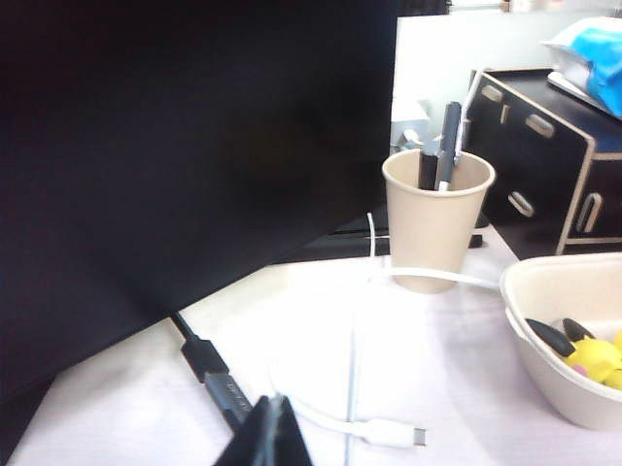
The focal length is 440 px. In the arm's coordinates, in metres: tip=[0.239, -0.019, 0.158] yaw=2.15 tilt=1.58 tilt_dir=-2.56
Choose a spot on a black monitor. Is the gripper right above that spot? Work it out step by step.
Black monitor: at (176, 146)
Where the gripper would land: below the image
Gap right in the image ≈ -0.062 m
Gap up in the image ≈ 0.143 m
Image right, in the arm's axes = (cos(yaw), sin(yaw)) = (cos(2.15), sin(2.15)) = (-0.547, 0.837)
Image up, in the arm's axes = (-sin(yaw), cos(yaw)) = (-0.837, -0.547)
Move = gap right × image right + gap up × image up = -0.062 × (-0.547, 0.837) + 0.143 × (-0.837, -0.547) = (-0.086, -0.130) m
Goal = tip + move = (0.239, -0.019) + (-0.086, -0.130) = (0.153, -0.149) m
Length of the move = √((-0.086)² + (-0.130)²) = 0.156 m
Lined up (within 0.02 m)? 0.156 ≥ 0.02, so no
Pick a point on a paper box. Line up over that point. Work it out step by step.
Paper box: at (544, 292)
Where the gripper would land: below the image
Gap right in the image ≈ 0.152 m
Gap up in the image ≈ 0.174 m
Image right, in the arm's axes = (cos(yaw), sin(yaw)) = (cos(2.15), sin(2.15)) = (-0.547, 0.837)
Image up, in the arm's axes = (-sin(yaw), cos(yaw)) = (-0.837, -0.547)
Move = gap right × image right + gap up × image up = 0.152 × (-0.547, 0.837) + 0.174 × (-0.837, -0.547) = (-0.229, 0.032) m
Goal = tip + move = (0.239, -0.019) + (-0.229, 0.032) = (0.010, 0.013) m
Length of the move = √((-0.229)² + 0.032²) = 0.231 m
Lined up before the move (within 0.02 m)? 0.231 ≥ 0.02, so no
